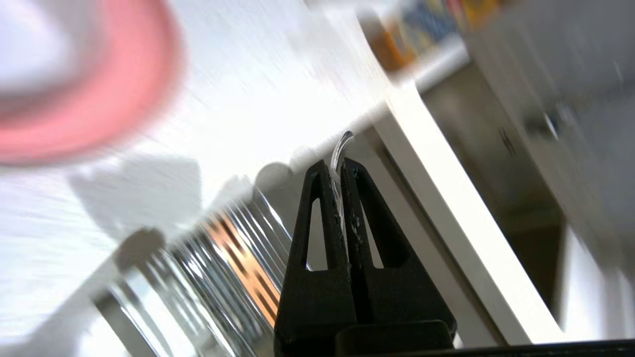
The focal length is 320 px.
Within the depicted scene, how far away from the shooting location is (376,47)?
1.262ft

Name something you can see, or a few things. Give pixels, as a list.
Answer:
- pink plate (99, 99)
